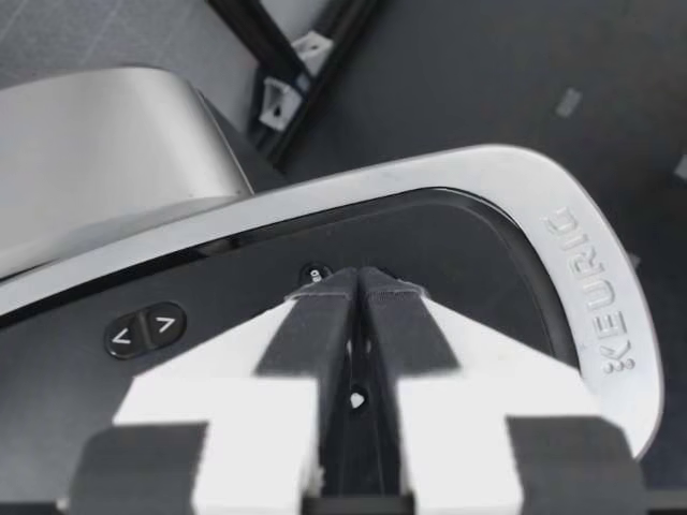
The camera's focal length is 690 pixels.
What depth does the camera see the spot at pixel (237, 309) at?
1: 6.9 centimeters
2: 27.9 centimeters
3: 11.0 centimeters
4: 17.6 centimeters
4
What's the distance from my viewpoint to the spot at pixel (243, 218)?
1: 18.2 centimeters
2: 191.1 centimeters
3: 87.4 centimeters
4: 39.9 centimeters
1
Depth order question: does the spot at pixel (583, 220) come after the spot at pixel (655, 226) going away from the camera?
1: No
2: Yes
1
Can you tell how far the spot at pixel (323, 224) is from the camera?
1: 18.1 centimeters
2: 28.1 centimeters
1
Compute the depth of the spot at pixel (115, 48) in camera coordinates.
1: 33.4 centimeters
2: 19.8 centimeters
1
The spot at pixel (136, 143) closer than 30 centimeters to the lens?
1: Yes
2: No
1
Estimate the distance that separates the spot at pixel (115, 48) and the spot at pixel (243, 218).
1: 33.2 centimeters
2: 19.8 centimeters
2
